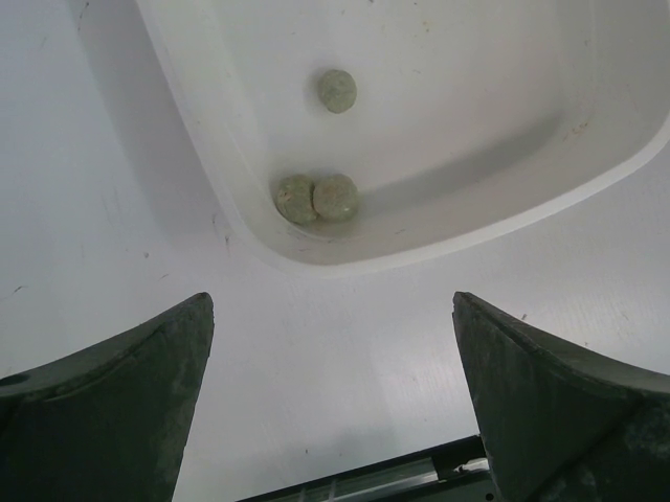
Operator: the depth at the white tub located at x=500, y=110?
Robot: 29.7 centimetres
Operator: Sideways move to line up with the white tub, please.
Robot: 12.3 centimetres to the right
